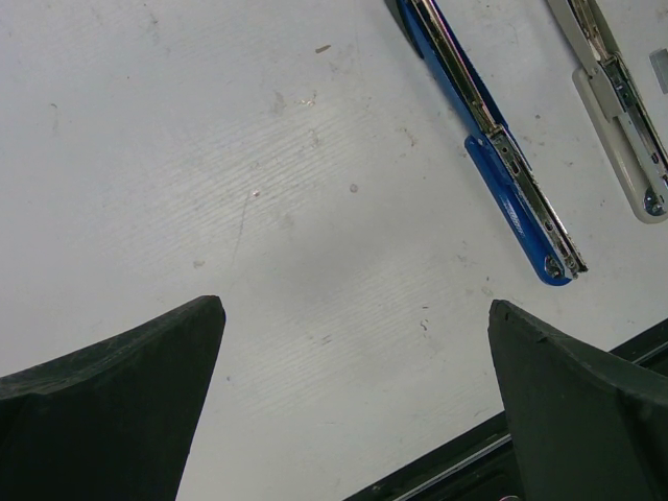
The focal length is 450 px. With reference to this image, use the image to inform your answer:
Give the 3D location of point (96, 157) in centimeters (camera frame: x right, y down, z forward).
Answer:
(-17.8, -7.0, 35.4)

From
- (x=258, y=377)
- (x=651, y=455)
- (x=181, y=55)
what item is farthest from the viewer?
(x=258, y=377)

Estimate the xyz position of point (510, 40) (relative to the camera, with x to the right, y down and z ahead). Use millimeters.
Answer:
(145, -172, 359)

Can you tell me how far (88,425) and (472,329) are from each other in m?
0.347

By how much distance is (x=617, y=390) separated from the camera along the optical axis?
7.0 centimetres

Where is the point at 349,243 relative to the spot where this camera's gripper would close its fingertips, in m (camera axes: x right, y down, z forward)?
(0.006, -0.024, 0.223)

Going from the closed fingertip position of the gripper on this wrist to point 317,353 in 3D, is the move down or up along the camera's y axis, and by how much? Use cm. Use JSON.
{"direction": "down", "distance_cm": 6.8}

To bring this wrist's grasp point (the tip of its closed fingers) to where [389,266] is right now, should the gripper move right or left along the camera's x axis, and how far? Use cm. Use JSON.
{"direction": "right", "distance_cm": 4.0}

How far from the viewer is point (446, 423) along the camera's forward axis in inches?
15.56

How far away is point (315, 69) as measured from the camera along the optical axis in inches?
13.97

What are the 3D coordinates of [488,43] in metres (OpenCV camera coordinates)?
(0.126, -0.169, 0.359)

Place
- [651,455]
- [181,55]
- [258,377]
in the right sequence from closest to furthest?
[651,455] → [181,55] → [258,377]

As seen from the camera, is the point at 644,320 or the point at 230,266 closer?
the point at 230,266

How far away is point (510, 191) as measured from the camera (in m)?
0.356

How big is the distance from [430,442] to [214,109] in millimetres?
334

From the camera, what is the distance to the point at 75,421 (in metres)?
0.079

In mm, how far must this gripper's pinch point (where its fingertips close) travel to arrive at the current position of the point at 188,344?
53

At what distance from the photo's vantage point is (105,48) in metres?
0.346

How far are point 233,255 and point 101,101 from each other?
148 mm

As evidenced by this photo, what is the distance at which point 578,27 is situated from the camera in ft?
1.104

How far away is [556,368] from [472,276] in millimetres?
298

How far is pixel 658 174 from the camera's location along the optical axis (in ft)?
1.145

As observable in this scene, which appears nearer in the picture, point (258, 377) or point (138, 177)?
point (138, 177)

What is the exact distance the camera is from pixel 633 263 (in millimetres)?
387

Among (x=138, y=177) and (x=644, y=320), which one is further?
(x=644, y=320)

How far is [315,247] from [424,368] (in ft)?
0.465

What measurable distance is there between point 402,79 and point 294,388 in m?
0.269
